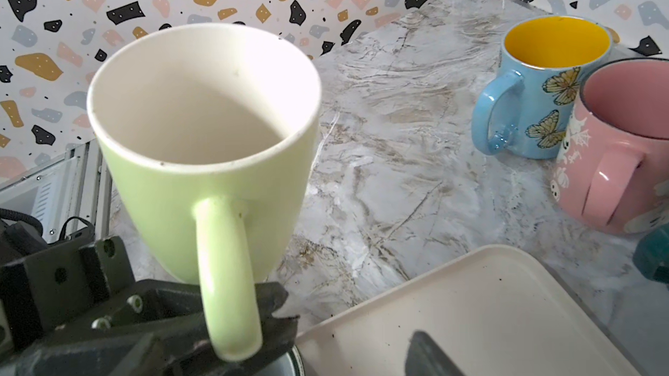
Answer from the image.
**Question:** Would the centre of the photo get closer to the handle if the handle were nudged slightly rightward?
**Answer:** Yes.

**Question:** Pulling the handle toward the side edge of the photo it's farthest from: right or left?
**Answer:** Right.

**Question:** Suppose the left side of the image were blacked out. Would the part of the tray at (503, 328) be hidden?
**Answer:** No.

